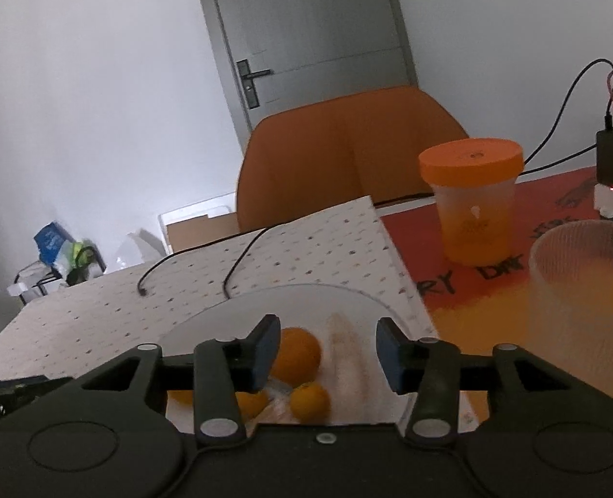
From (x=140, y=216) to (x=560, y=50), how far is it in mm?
1902

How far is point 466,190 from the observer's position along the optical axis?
28.9cm

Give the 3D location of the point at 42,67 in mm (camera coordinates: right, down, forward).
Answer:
(-1457, -964, 1393)

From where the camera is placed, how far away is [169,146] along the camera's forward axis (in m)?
1.641

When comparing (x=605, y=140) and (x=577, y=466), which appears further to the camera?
(x=605, y=140)

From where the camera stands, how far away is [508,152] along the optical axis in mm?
276

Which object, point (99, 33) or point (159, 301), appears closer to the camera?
point (159, 301)

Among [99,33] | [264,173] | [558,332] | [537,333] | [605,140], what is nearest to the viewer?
[558,332]

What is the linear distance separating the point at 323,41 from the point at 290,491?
1.718 metres

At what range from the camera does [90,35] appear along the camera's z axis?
136.5 cm

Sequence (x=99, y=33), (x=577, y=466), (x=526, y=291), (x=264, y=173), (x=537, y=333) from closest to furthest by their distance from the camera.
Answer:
(x=577, y=466), (x=537, y=333), (x=526, y=291), (x=264, y=173), (x=99, y=33)

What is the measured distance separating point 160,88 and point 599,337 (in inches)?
71.73

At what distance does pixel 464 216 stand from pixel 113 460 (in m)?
0.319

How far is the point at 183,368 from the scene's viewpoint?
8.8cm

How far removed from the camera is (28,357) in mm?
383

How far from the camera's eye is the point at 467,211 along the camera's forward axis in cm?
30.0

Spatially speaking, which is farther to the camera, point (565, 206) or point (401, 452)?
point (565, 206)

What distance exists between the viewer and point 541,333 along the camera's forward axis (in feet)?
0.473

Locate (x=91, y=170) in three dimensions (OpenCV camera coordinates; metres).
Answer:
(-1.155, -0.408, 1.660)

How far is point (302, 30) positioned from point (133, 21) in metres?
0.845

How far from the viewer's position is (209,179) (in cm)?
172.2

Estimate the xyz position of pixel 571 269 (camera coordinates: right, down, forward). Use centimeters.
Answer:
(14.4, 1.3, 16.0)

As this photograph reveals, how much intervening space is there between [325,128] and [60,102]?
65.15 inches
